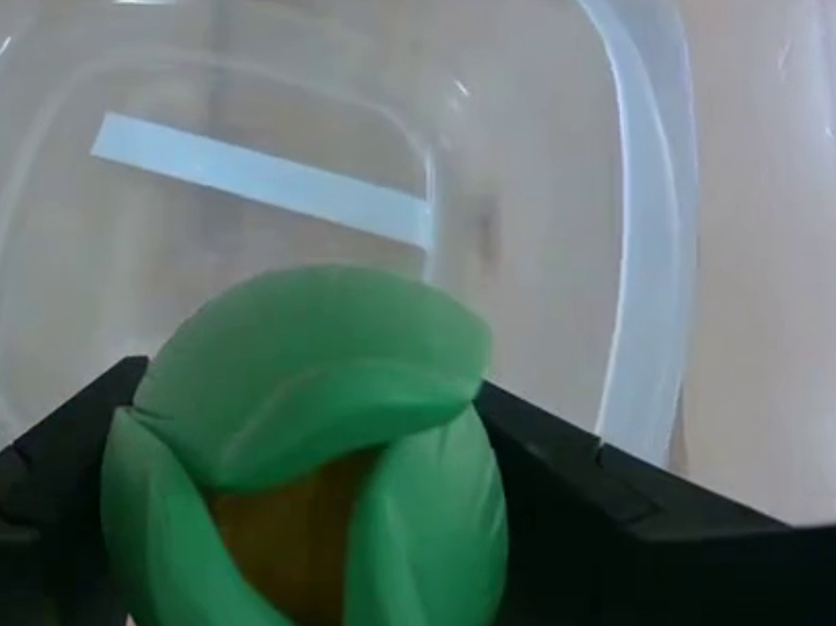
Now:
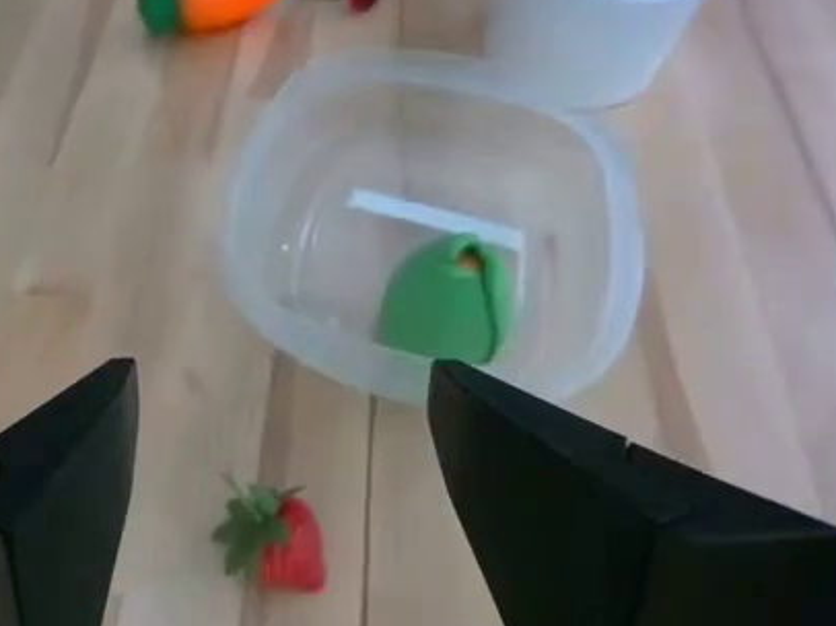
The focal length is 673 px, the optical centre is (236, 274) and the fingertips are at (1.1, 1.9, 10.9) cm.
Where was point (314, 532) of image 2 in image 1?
out of view
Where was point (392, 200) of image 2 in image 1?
[183, 139]
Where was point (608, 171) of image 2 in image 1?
[618, 71]
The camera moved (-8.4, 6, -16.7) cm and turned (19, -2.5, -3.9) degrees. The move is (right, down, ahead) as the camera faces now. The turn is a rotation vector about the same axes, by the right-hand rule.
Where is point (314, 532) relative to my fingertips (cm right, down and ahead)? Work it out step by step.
In image 1: out of view, so can't triangulate
Depth ≈ 23.9 cm
Right of the camera = (x - centre x) * depth / focal length = (314 - 236) * 23.9 / 673 = 2.8 cm
Down from the camera = (y - centre y) * depth / focal length = (532 - 274) * 23.9 / 673 = 9.2 cm
From the fingertips = (right, down, depth) - fingertips = (2.8, 9.2, 23.9) - (1.1, 1.9, 10.9) = (1.7, 7.3, 13.0) cm
Between the fingers? no
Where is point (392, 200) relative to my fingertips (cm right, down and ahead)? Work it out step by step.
In image 1: (183, 139)
Lens distortion: small
With the camera's turn undone = (183, 139) rotated by (-19, 2.5, 3.9) degrees = (215, 362)
Parallax in x = 215 - 392 = -177 px
Pixels from centre = 215 - 236 = -21 px
Depth = (focal length * move right - pixels from centre * move ahead) / parallax = (673 * (-8.4) - (-21) * (-16.7)) / (-177) = (-5653.2 - 350.7) / (-177) = -6003.9 / (-177) = 33.9 cm
Right of the camera = (x - centre x) * depth / focal length = (392 - 236) * 33.9 / 673 = 7.9 cm
Down from the camera = (y - centre y) * depth / focal length = (200 - 274) * 33.9 / 673 = -3.7 cm
From the fingertips = (right, down, depth) - fingertips = (7.9, -3.7, 33.9) - (1.1, 1.9, 10.9) = (6.8, -5.6, 23.0) cm
Between the fingers? no
